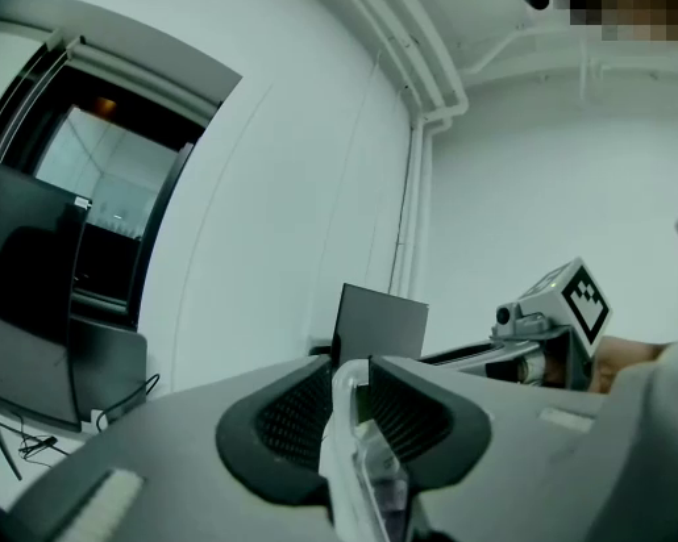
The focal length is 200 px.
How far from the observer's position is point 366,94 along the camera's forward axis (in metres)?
0.939

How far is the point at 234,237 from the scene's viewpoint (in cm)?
54.2

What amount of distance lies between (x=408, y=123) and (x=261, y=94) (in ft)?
4.268

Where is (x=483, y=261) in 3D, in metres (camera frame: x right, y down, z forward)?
(0.911, -0.056, 1.069)

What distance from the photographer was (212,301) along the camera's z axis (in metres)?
0.503

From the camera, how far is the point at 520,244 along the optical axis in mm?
938

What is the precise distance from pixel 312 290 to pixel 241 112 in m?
0.657

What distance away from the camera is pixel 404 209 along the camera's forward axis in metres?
1.213

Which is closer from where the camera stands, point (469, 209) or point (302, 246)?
point (302, 246)

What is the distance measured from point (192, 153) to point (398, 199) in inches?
43.59

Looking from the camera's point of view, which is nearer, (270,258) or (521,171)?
(270,258)

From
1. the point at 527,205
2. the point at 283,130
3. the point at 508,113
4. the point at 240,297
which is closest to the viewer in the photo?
the point at 240,297

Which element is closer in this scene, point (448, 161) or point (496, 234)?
point (496, 234)

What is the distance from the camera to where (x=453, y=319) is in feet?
3.643

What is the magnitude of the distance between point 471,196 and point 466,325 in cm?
90.5

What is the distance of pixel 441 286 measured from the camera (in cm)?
120.2

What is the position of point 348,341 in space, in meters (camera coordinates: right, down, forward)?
(0.025, 0.208, 0.568)

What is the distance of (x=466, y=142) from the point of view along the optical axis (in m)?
1.284

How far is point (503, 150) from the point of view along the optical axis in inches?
42.41

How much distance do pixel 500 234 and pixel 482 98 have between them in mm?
1500

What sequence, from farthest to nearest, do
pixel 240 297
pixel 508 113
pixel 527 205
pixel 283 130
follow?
pixel 508 113 → pixel 527 205 → pixel 283 130 → pixel 240 297

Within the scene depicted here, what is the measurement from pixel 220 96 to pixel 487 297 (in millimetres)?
1644

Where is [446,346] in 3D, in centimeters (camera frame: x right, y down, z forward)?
(66.3, 48.0, 109.4)
